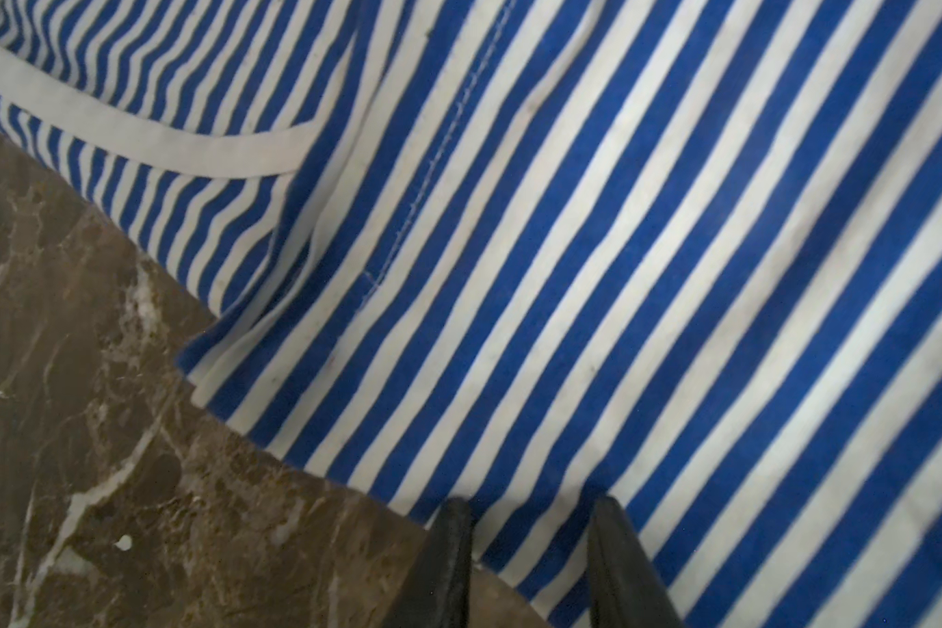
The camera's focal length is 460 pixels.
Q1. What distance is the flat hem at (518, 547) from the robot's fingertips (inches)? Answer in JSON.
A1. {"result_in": 0.5}

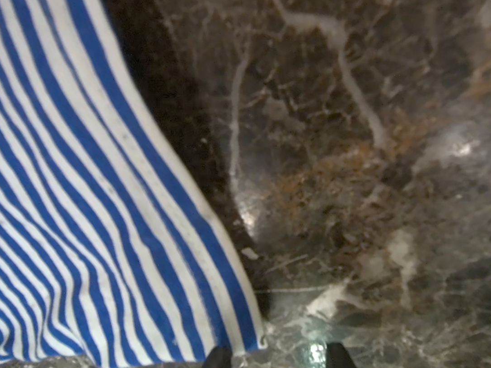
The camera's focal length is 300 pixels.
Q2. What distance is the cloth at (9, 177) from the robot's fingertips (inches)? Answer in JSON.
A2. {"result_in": 4.0}

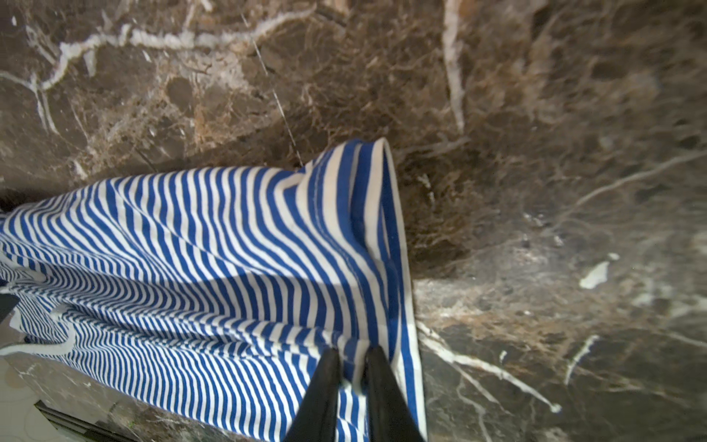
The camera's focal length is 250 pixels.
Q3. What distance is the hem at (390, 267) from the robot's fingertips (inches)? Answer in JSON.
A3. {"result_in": 1.5}

